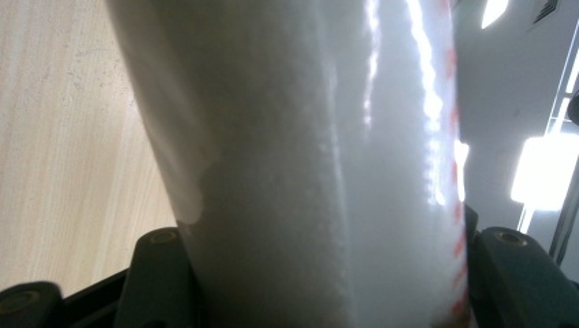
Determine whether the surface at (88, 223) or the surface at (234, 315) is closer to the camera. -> the surface at (234, 315)
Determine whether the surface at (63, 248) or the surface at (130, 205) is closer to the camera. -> the surface at (63, 248)
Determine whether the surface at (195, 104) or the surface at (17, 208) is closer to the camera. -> the surface at (195, 104)
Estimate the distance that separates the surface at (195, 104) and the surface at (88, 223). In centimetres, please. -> approximately 22.1 cm
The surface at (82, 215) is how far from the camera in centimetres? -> approximately 21.1 cm
